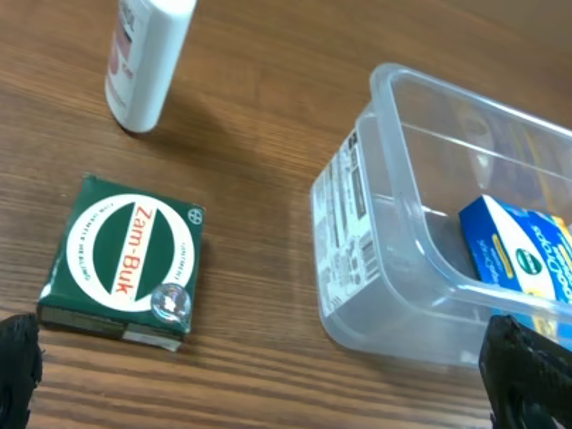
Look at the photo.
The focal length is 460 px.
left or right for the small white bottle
Left.
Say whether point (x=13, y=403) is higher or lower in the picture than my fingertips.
Lower.
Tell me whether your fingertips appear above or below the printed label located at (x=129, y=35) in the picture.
Below.
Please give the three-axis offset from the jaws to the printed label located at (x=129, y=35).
Left 66 mm, up 35 mm and forward 163 mm.
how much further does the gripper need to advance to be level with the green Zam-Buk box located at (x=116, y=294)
Around 78 mm.
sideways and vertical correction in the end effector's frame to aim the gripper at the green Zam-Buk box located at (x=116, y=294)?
Left 60 mm and down 56 mm.
